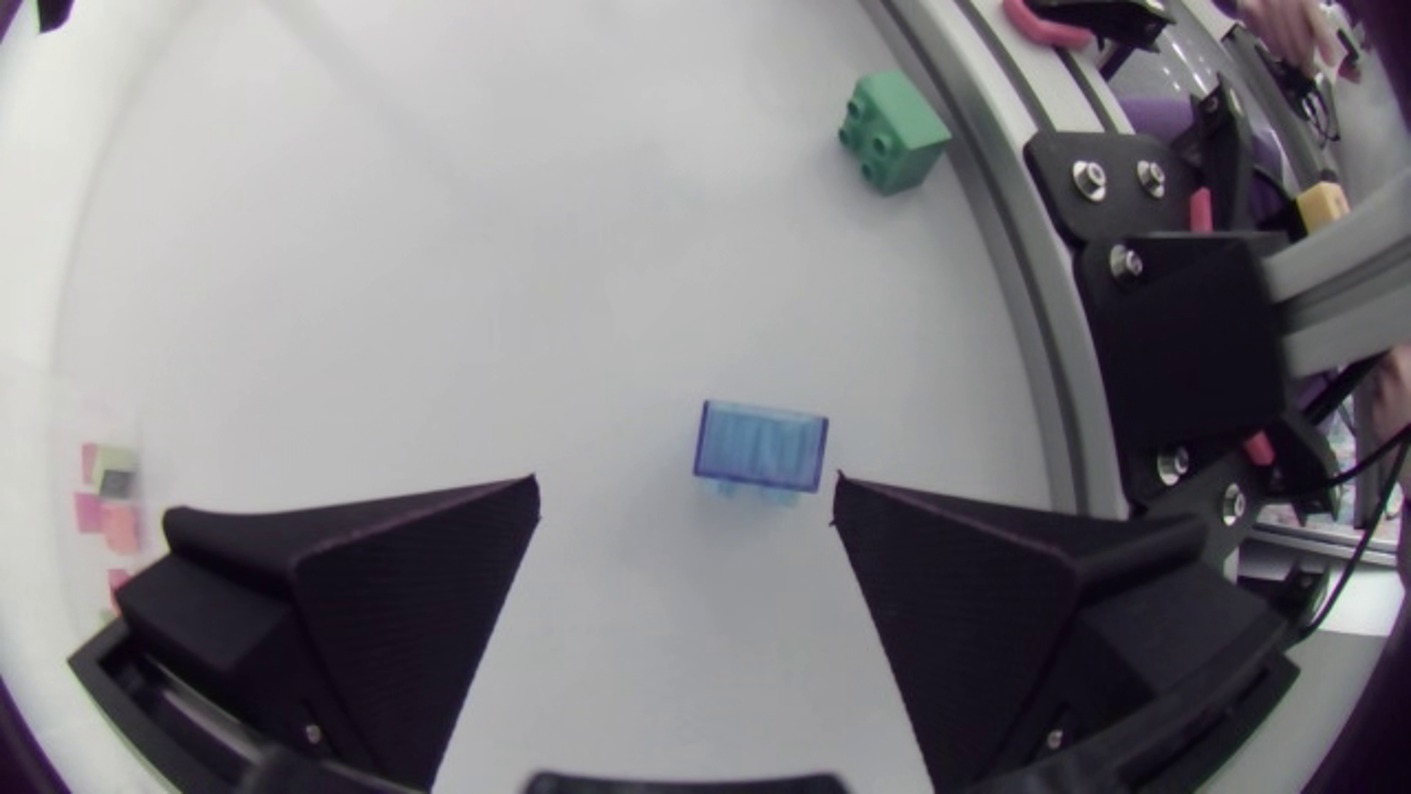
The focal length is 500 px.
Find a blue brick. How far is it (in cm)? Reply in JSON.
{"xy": [766, 448], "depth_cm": 11.9}
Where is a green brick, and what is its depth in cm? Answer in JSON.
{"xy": [894, 129], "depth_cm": 13.4}
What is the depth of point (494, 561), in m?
0.086
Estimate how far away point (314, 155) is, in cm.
18.9
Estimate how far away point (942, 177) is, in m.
0.164
